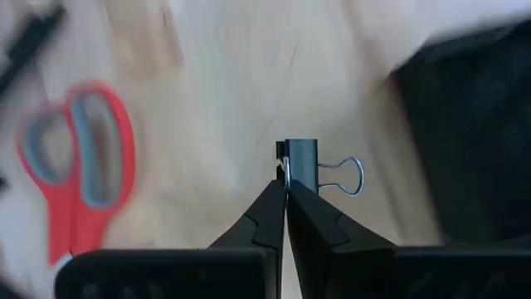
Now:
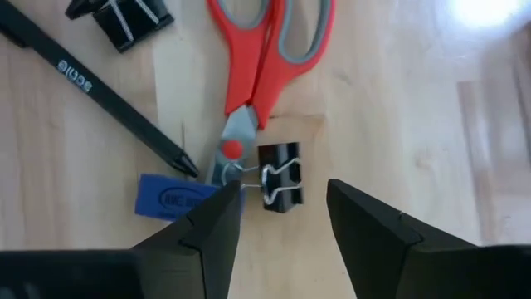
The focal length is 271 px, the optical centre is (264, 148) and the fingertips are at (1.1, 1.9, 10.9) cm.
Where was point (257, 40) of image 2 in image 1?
[68, 193]
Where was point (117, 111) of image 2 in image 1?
out of view
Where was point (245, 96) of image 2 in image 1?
[64, 245]
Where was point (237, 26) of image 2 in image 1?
[50, 185]
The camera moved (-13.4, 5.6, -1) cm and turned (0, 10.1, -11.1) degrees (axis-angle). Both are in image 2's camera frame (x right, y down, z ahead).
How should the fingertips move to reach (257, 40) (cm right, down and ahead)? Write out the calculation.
Match in image 1: (68, 193)
Lens distortion: small
Corrected for the turn = (68, 193) rotated by (0, -10.1, 11.1) degrees = (-23, 150)
Shift in x = -23 - 257 = -280 px
Pixels from centre = -23 - 264 = -287 px
Depth = (focal length * move right - pixels from centre * move ahead) / shift = (271 * (-13.4) - (-287) * (-1)) / (-280) = (-3631.4 - 287) / (-280) = -3918.4 / (-280) = 14.0 cm
Right of the camera = (x - centre x) * depth / focal length = (257 - 264) * 14.0 / 271 = -0.4 cm
Down from the camera = (y - centre y) * depth / focal length = (40 - 148) * 14.0 / 271 = -5.6 cm
Offset = (right, down, depth) - fingertips = (-0.4, -5.6, 14.0) - (1.1, 1.9, 10.9) = (-1.5, -7.5, 3.1) cm
Between the fingers? no
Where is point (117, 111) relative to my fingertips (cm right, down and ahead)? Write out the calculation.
Match in image 1: out of view, so can't triangulate
Depth ≈ 12.6 cm
Right of the camera = (x - centre x) * depth / focal length = (117 - 264) * 12.6 / 271 = -6.8 cm
Down from the camera = (y - centre y) * depth / focal length = (111 - 148) * 12.6 / 271 = -1.7 cm
Offset = (right, down, depth) - fingertips = (-6.8, -1.7, 12.6) - (1.1, 1.9, 10.9) = (-7.9, -3.6, 1.7) cm
Between the fingers? no
